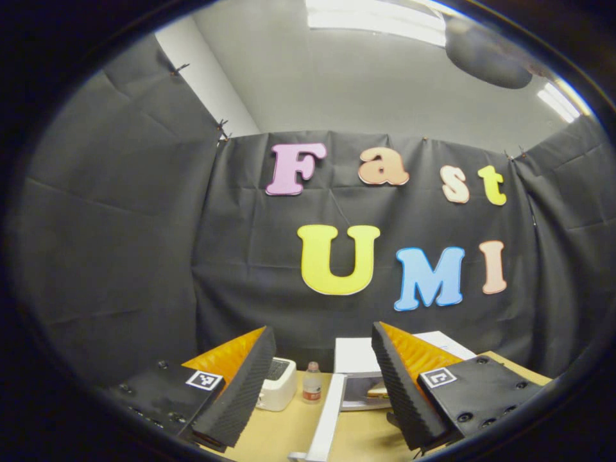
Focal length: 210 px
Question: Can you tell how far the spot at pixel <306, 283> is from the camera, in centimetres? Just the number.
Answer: 81.4

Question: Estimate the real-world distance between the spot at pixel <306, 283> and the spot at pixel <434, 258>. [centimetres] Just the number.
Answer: 58.8

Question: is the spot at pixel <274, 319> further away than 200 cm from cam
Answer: no

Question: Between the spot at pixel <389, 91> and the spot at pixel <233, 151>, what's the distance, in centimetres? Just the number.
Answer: 197.0

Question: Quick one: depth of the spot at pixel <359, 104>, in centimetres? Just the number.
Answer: 201.8

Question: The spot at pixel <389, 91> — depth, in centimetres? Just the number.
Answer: 170.0

